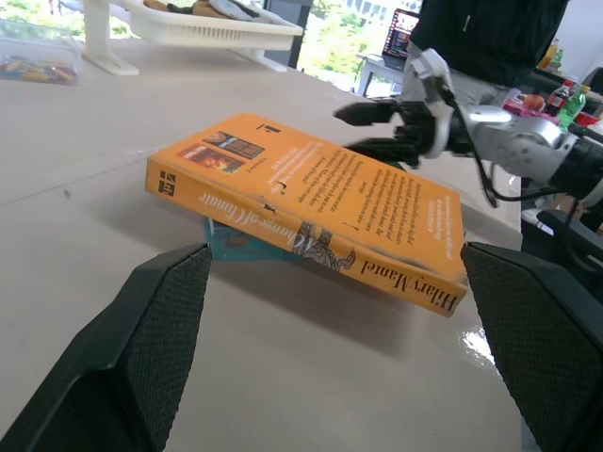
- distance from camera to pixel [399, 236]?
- 26.1 centimeters.
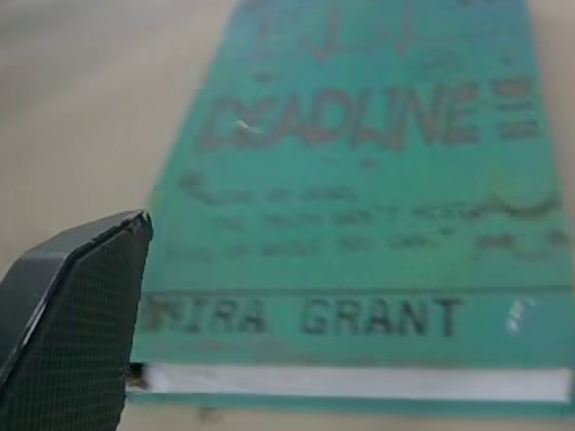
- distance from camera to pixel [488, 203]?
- 22.4 centimeters.
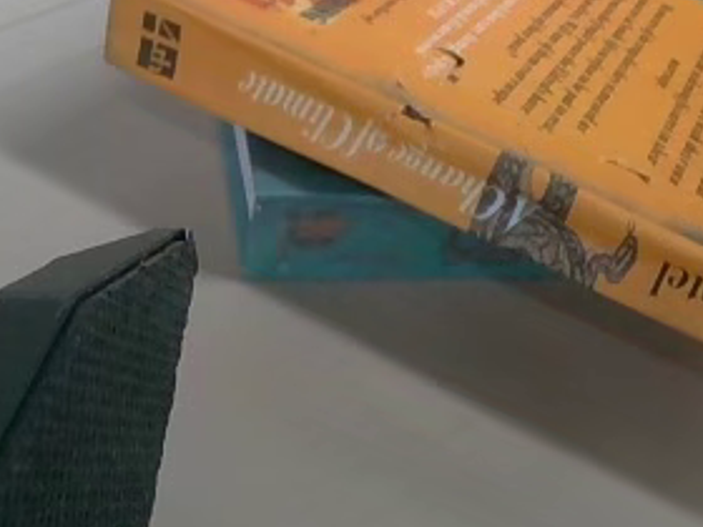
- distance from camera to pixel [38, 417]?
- 6.9 centimeters.
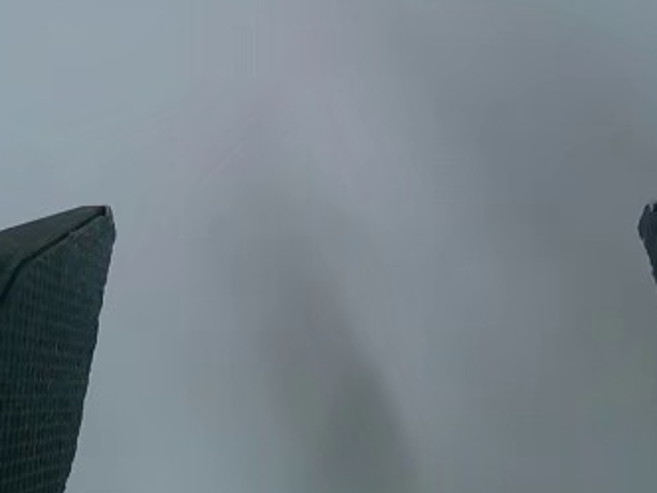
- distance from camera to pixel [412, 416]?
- 14.9 centimeters.
